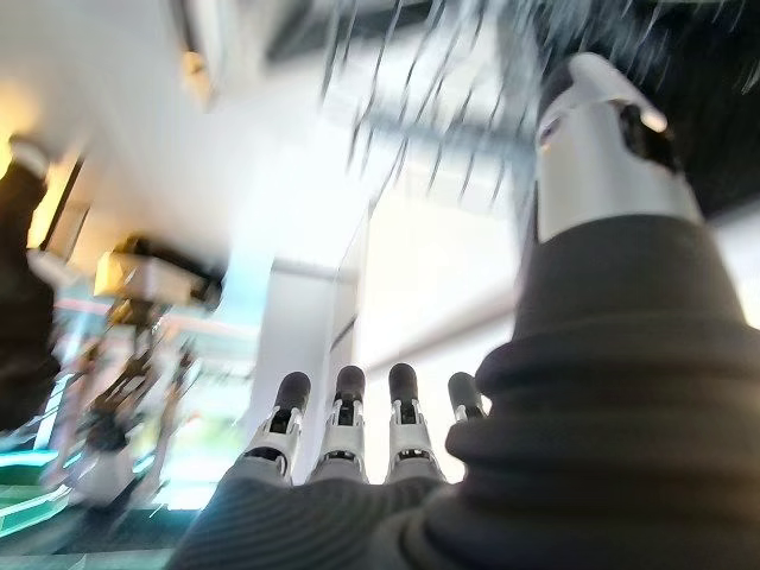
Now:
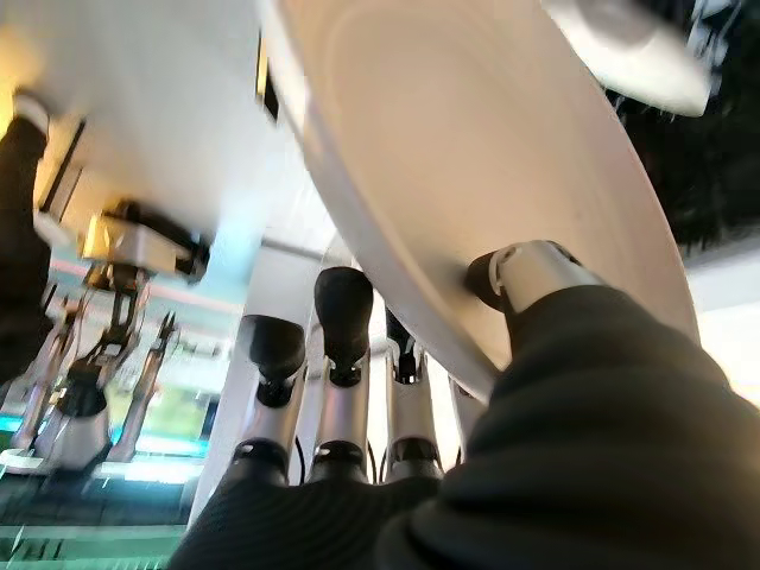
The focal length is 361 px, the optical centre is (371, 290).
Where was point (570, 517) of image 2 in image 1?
on the gripper
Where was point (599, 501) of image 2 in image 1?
on the gripper
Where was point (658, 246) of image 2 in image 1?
out of view
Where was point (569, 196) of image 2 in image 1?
out of view
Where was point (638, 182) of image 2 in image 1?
out of view
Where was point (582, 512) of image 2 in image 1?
on the gripper
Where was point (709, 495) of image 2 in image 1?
on the gripper
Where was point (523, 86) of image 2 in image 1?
out of view
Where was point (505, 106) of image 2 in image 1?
out of view
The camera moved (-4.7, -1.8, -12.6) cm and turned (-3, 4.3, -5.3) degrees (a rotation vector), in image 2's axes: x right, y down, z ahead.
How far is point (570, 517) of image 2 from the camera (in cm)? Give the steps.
In image 1: it moves with the camera, so can't triangulate
Depth by eye ~ 4.1 cm
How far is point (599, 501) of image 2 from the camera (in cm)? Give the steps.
In image 1: it moves with the camera, so can't triangulate
Depth by eye ~ 4.0 cm
